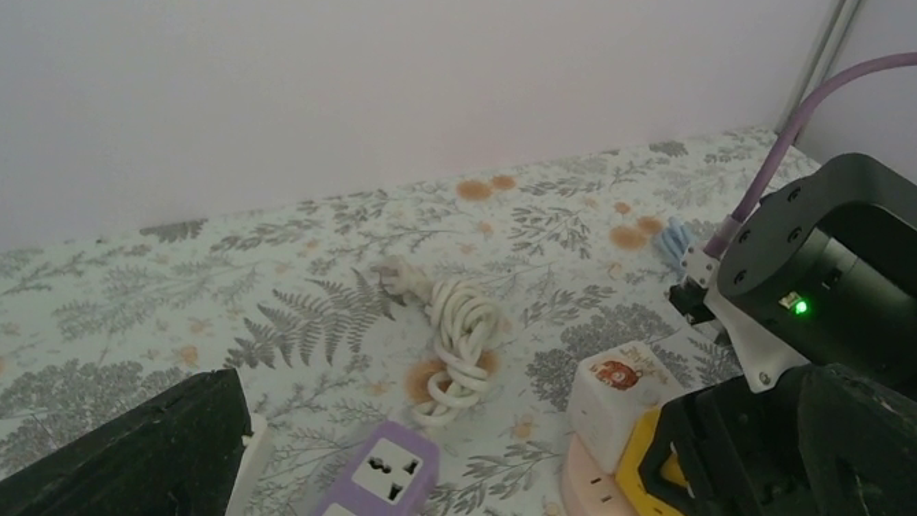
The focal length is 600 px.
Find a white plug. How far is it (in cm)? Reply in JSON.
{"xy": [622, 380], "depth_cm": 37.5}
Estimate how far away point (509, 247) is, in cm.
61.1
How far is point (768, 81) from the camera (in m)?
0.857
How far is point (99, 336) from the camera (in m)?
0.464
